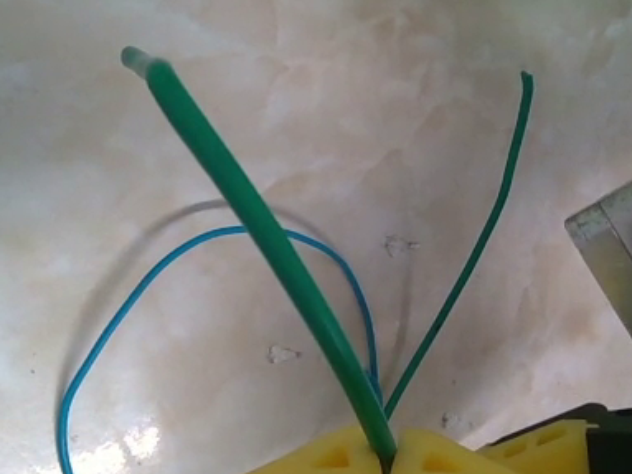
Question: Please tell me the depth of the surface at (x=593, y=118) as seen from the camera. [centimetres] Digits only.
Answer: 26.7

Question: From this vantage point, how far off is the surface at (x=410, y=108)? [centimetres] Digits only.
Answer: 20.6

Question: How far from the camera would you say the surface at (x=70, y=76) is? [centimetres] Digits only.
Answer: 14.7

Question: Say how far the surface at (x=410, y=108) is from the surface at (x=169, y=7). [centimetres] Digits only.
Answer: 8.2

Question: what is distance of the surface at (x=353, y=448) to the camera
[centimetres] Digits only.
Answer: 8.5

Question: Of the surface at (x=474, y=360) and the surface at (x=169, y=7), which has the smaller depth?
Answer: surface at (x=169, y=7)

